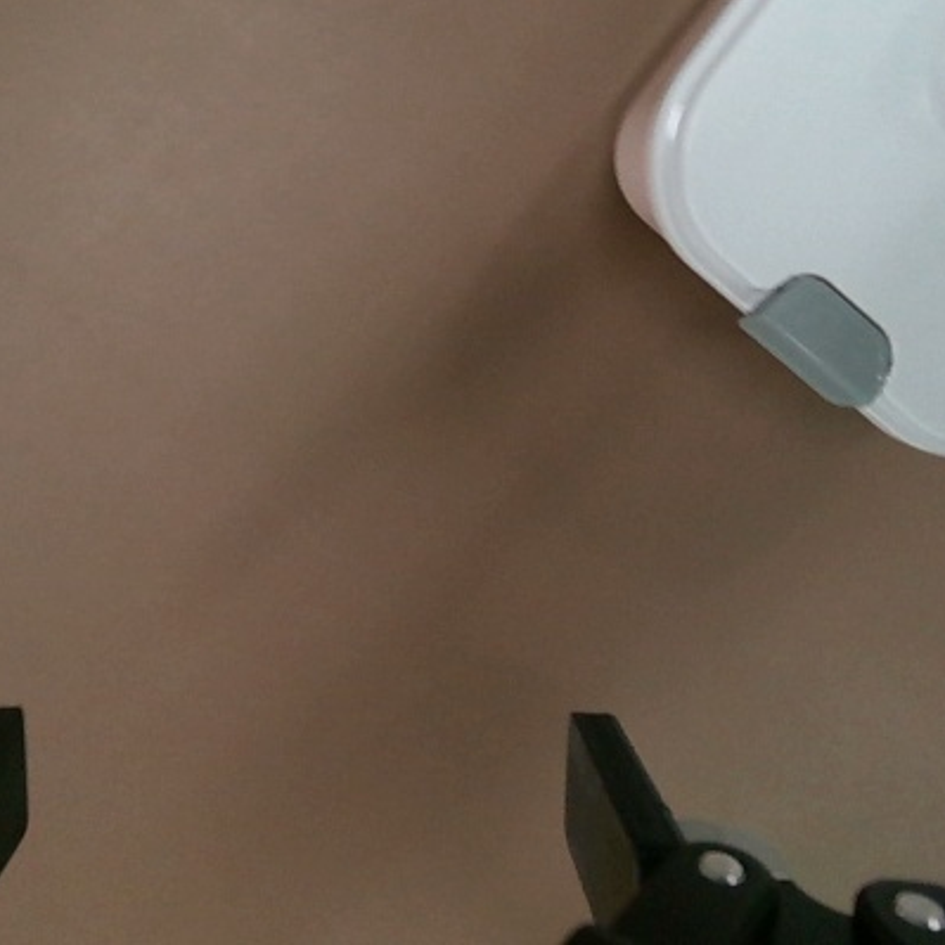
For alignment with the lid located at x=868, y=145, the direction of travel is right.
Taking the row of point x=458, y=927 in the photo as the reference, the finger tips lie above it.
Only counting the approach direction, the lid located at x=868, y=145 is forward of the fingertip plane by 20.8 centimeters.
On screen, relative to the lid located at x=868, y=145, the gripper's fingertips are lower.
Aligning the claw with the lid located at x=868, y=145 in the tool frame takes 21.1 centimeters to the right and 14.0 centimeters up.
